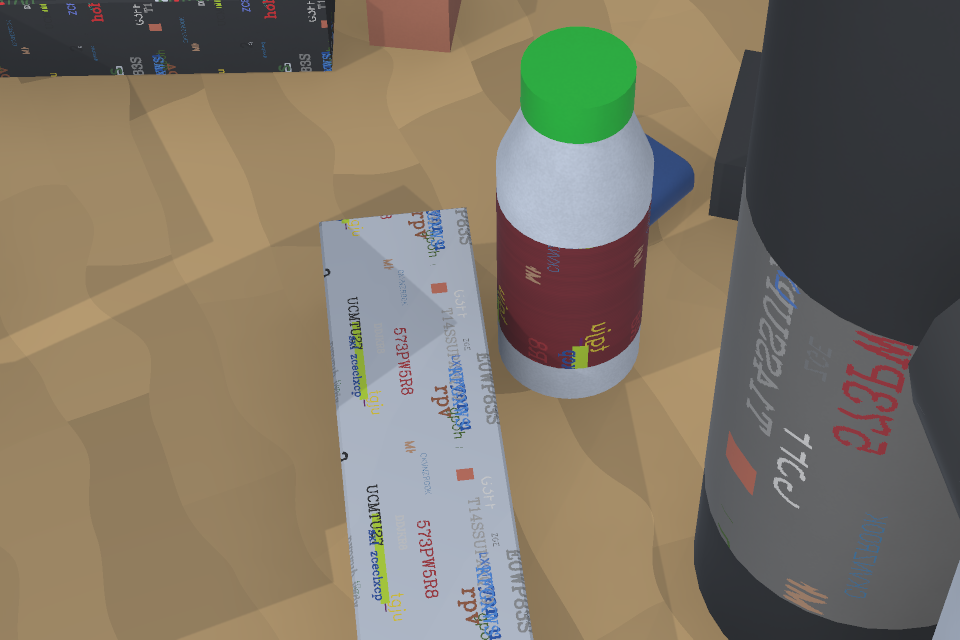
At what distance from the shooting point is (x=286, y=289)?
0.61 meters

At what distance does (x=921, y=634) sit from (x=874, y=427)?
91 mm

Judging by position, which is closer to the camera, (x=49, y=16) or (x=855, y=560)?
(x=855, y=560)

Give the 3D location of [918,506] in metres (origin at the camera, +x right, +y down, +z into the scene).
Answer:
(0.100, 0.042, 0.446)

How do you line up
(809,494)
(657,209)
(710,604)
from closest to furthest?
(809,494), (710,604), (657,209)

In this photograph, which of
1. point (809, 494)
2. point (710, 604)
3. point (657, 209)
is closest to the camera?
point (809, 494)

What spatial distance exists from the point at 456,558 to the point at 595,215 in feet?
0.32

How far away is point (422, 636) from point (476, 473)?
51mm

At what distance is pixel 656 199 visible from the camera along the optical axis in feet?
2.02

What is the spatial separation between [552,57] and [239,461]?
0.508ft

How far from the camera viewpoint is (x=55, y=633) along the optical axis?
0.54m

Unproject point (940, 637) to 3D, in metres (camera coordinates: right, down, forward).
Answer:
(0.096, 0.066, 0.409)

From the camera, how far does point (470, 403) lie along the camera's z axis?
0.54 m

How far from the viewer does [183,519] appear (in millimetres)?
560

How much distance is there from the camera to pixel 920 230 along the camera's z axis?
14.76 inches

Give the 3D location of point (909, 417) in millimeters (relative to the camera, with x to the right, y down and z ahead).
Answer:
(92, 21, 420)

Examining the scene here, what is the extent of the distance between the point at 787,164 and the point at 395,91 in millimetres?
289

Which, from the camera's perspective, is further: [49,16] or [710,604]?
[49,16]

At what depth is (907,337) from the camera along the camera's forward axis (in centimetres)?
40.0

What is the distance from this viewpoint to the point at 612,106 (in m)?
0.50

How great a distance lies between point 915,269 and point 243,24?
326mm

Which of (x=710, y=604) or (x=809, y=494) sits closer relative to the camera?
(x=809, y=494)

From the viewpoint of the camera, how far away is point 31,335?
1.974ft
